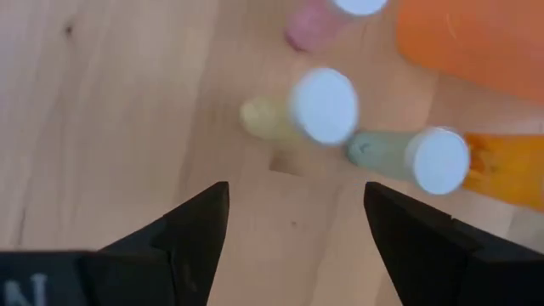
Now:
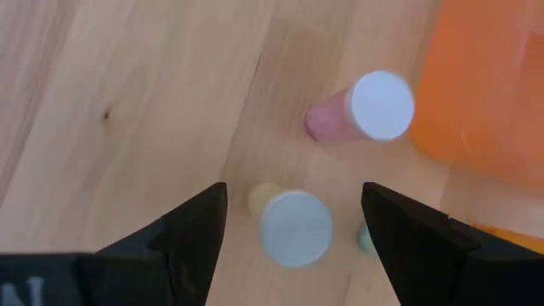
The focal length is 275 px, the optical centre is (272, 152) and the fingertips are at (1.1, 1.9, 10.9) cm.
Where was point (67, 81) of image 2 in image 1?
out of view
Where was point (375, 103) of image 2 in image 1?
out of view
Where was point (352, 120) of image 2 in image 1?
[335, 5]
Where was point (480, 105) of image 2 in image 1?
out of view
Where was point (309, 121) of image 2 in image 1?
[290, 29]
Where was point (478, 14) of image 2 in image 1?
out of view
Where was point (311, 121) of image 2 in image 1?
[292, 28]
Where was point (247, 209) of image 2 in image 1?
[243, 130]
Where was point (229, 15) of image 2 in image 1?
out of view
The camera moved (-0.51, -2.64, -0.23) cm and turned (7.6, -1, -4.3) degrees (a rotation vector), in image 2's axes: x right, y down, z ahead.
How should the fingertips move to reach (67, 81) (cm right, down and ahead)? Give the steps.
Match in image 1: out of view, so can't triangulate
Depth by eye ~ 13.1 cm
Right of the camera ~ -9.9 cm
Down from the camera ~ -3.5 cm
Offset = (right, down, depth) - fingertips = (-9.9, -3.5, 13.1) - (1.1, 1.9, 10.9) = (-11.0, -5.4, 2.2) cm
Would the fingertips close on that exact spot? no
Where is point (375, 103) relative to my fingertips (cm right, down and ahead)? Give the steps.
Match in image 1: out of view, so can't triangulate
Depth by eye ~ 10.2 cm
Right of the camera = (x - centre x) * depth / focal length = (375 - 272) * 10.2 / 275 = 3.8 cm
Down from the camera = (y - centre y) * depth / focal length = (103 - 152) * 10.2 / 275 = -1.8 cm
Offset = (right, down, depth) - fingertips = (3.8, -1.8, 10.2) - (1.1, 1.9, 10.9) = (2.7, -3.7, -0.7) cm
Would the fingertips close on that exact spot? no
